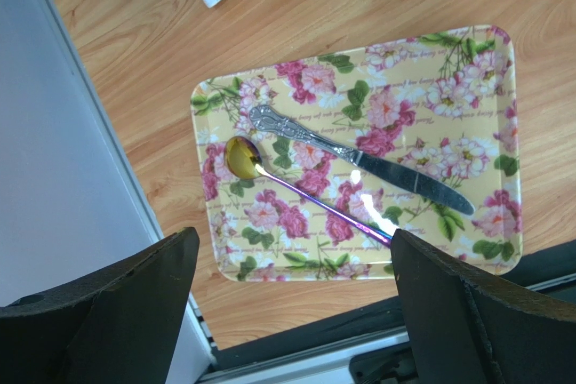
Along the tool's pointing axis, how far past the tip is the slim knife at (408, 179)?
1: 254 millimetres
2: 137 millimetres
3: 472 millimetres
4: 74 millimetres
2: 137 millimetres
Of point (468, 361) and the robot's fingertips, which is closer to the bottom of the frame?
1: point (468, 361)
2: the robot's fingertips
1: point (468, 361)
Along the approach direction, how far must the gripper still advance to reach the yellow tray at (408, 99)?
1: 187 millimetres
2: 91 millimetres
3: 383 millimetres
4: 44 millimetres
1: 187 millimetres
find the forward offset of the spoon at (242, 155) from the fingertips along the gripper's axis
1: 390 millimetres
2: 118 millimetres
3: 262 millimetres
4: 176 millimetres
4: 176 millimetres
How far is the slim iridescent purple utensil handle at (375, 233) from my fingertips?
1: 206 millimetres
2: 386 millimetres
1: 206 millimetres
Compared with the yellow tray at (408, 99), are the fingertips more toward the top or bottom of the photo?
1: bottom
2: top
1: bottom
